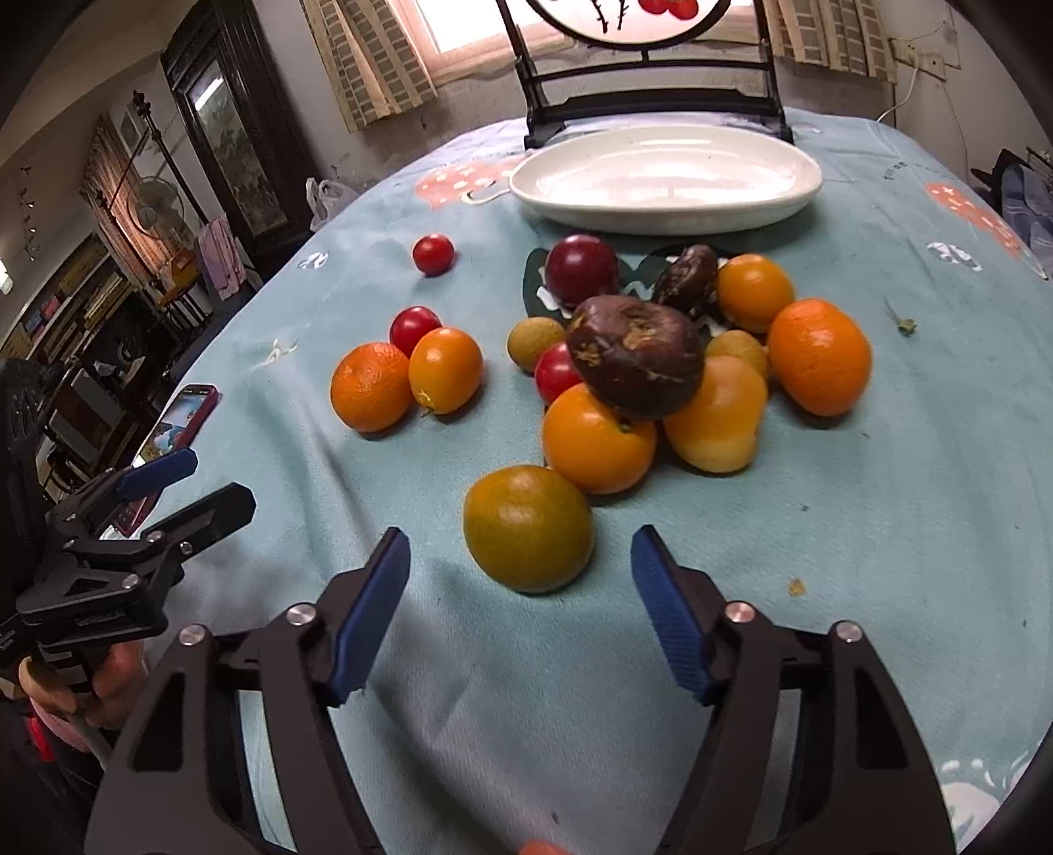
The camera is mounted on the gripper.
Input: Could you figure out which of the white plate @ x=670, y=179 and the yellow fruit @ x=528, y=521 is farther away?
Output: white plate
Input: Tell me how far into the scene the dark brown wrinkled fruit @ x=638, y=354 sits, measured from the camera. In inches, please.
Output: 4.0
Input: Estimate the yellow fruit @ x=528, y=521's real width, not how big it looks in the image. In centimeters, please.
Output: 3.8
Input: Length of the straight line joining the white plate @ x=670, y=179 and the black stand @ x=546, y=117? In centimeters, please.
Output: 31.7
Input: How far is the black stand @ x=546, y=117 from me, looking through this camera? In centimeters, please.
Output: 46.0
